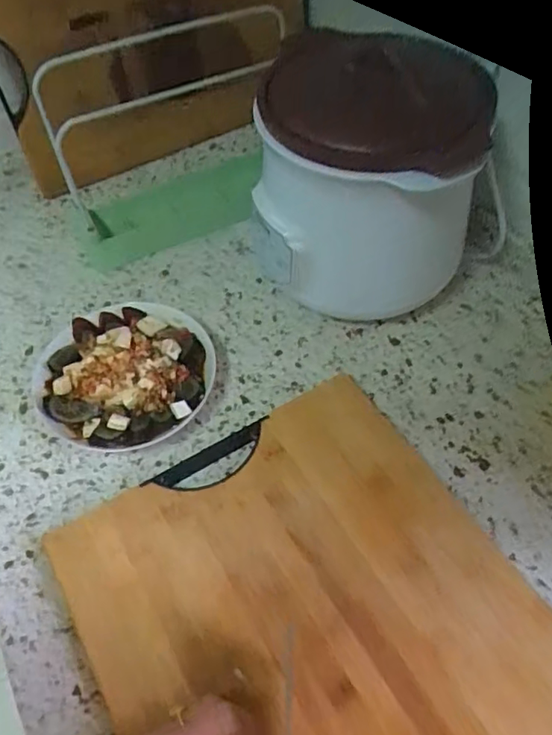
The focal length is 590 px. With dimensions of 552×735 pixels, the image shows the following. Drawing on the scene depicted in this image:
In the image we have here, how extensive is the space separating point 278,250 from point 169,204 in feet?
0.754

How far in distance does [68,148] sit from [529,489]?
0.630 metres

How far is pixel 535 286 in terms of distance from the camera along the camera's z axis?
0.618 metres

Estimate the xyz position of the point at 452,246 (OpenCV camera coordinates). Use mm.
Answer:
(160, -110, 531)

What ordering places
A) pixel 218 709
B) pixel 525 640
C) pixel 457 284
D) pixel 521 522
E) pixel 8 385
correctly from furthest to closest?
pixel 457 284 > pixel 8 385 > pixel 521 522 > pixel 525 640 > pixel 218 709

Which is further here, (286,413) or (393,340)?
(393,340)

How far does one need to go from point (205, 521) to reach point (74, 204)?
46.8 centimetres

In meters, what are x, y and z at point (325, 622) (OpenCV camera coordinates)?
(0.036, 0.183, 0.421)

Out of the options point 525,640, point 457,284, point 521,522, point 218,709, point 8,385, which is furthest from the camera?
point 457,284

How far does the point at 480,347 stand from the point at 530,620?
264 millimetres

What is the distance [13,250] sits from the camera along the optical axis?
69.3cm

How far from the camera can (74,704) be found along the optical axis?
0.413 m

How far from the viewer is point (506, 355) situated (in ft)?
1.889

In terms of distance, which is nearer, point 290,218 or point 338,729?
point 338,729

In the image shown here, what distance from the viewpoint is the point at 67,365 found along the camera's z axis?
1.827ft

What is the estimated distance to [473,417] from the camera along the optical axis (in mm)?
538

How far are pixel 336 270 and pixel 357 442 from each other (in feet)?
0.526

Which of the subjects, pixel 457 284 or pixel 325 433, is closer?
pixel 325 433

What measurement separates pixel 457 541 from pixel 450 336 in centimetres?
22.5

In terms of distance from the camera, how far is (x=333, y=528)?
1.508ft

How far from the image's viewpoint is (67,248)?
0.696 m

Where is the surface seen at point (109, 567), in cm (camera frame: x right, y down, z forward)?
(-13.2, 15.8, 46.2)

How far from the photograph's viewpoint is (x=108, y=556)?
1.529ft
